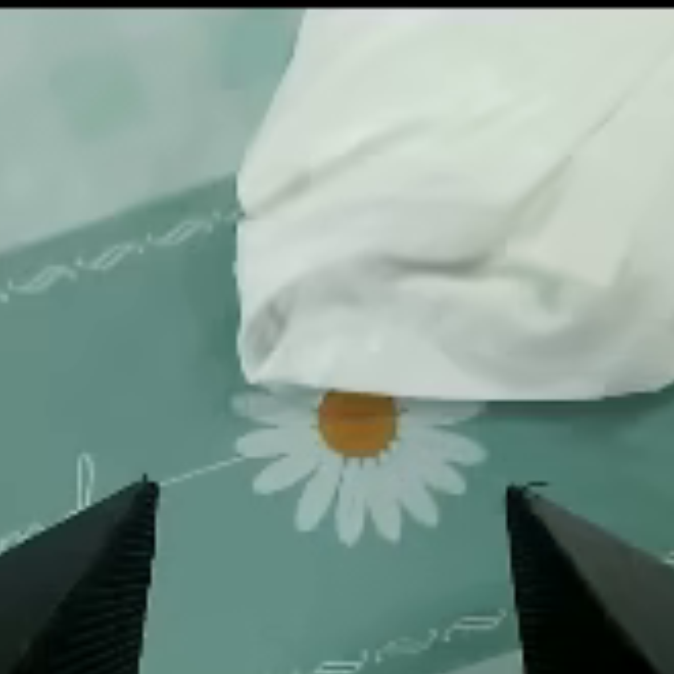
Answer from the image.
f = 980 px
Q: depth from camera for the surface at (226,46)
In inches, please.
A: Roughly 18.3in
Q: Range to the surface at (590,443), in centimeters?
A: Roughly 45.8cm
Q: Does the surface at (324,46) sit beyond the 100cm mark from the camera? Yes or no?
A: No
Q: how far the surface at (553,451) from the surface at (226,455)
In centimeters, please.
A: Roughly 15.3cm
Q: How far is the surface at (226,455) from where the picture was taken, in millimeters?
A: Roughly 462mm
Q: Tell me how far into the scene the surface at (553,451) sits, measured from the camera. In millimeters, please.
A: Roughly 458mm
